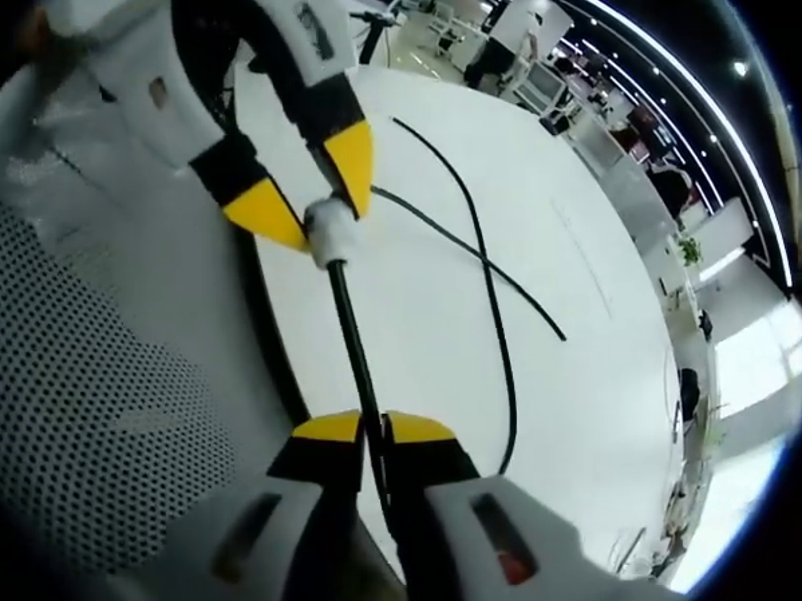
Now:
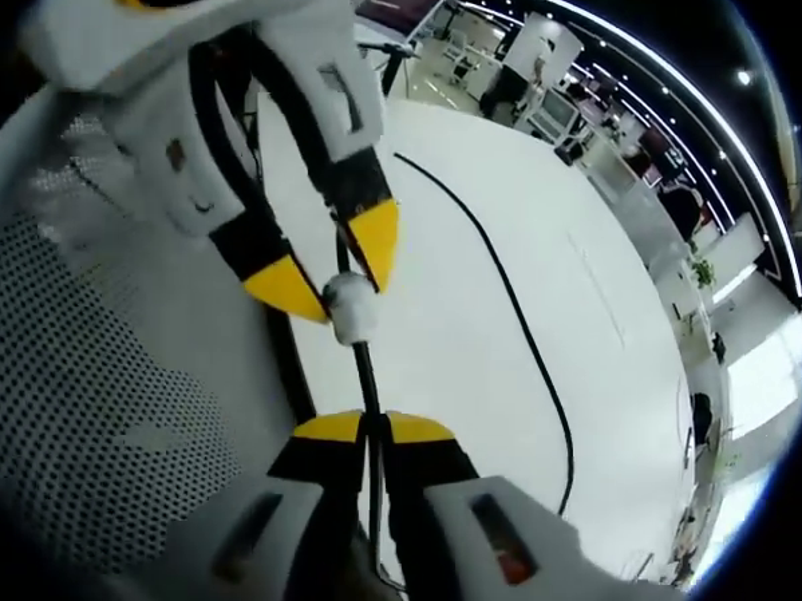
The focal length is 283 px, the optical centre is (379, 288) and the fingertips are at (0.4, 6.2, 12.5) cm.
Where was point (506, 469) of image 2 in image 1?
[488, 442]
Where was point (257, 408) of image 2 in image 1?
[240, 380]
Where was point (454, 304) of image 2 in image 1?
[433, 265]
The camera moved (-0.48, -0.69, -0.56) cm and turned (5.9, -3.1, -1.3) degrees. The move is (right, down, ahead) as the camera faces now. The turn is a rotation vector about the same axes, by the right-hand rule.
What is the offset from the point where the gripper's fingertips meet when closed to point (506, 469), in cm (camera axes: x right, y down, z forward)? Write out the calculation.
Same point in image 1: (488, 442)
Lens distortion: too large to triangulate
Depth ≈ 23.2 cm
Right of the camera ≈ 13.4 cm
Down from the camera ≈ 19.1 cm
From the fingertips = (right, down, depth) - fingertips = (13.4, 19.1, 23.2) - (0.4, 6.2, 12.5) = (13.0, 12.9, 10.7) cm
Is that point where the fingertips would close? no
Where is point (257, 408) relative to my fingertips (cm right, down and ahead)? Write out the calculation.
Same point in image 1: (240, 380)
Lens distortion: too large to triangulate
Depth ≈ 19.8 cm
Right of the camera ≈ -9.8 cm
Down from the camera ≈ 9.7 cm
From the fingertips = (right, down, depth) - fingertips = (-9.8, 9.7, 19.8) - (0.4, 6.2, 12.5) = (-10.2, 3.5, 7.3) cm
Is that point where the fingertips would close? no
